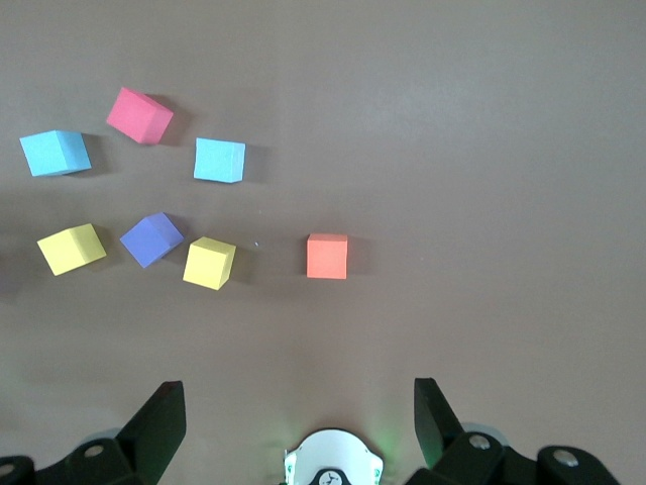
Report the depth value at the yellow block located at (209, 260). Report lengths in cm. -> 61.9 centimetres
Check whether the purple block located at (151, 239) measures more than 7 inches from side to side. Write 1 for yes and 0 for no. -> 0
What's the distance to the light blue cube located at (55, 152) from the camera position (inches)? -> 23.4 inches
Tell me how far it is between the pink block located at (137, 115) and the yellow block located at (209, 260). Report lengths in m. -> 0.240 metres
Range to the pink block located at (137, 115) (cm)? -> 57.8 centimetres
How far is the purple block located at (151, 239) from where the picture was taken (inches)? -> 24.4 inches
